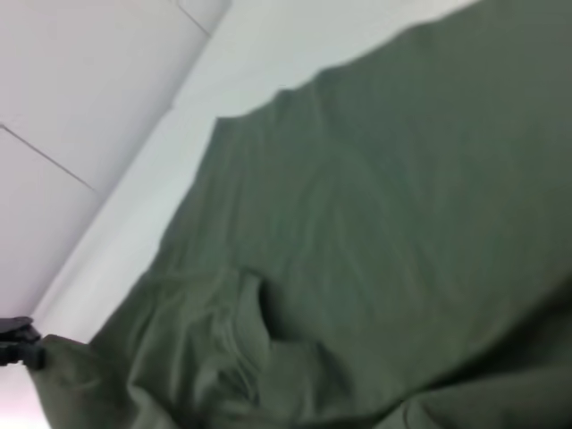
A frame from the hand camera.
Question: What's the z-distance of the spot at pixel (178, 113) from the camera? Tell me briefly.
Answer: Roughly 94.9 cm.

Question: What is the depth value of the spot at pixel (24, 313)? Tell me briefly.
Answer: Roughly 89.8 cm from the viewpoint.

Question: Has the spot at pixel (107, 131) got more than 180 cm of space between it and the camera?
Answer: No

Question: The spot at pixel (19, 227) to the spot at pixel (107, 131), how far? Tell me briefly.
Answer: Roughly 22.9 cm in a straight line.

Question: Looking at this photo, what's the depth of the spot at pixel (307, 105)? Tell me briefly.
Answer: 58.1 cm.

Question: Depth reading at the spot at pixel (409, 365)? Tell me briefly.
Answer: Close to 29.5 cm.

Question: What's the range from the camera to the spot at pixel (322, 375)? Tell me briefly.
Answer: Roughly 33.6 cm.

